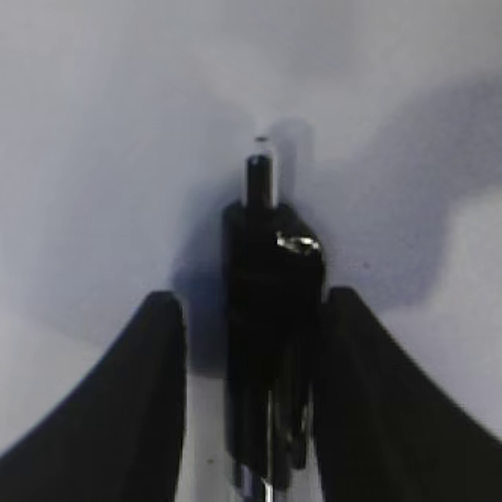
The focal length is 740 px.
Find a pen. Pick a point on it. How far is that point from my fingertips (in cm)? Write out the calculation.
Where the fingertips would meet: pixel (244, 312), depth: about 12.1 cm
Pen: pixel (273, 261), depth: about 11.1 cm
Ahead = object depth - fingertip depth = 11.1 - 12.1 = -1.0 cm
Right of the fingertips: about 0.4 cm
Down from the fingertips: about -1.0 cm
Straight-line distance = sqrt(ahead^2 + right^2 + down^2) = sqrt((-1.0)^2 + 0.4^2 + (-1.0)^2) = 1.5 cm
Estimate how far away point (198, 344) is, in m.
0.127
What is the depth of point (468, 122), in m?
0.114
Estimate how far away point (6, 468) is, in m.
0.071
